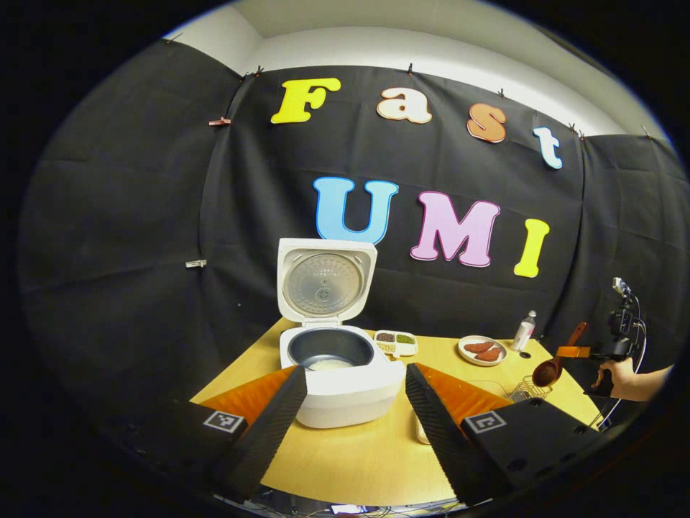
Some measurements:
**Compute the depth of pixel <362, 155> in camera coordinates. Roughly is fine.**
84 centimetres

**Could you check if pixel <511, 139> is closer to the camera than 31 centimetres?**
no

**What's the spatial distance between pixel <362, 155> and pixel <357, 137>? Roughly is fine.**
10 centimetres

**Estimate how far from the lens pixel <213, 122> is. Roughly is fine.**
76 centimetres

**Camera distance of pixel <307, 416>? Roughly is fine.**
34 centimetres

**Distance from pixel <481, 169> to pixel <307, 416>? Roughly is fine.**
110 centimetres

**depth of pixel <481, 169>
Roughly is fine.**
78 centimetres

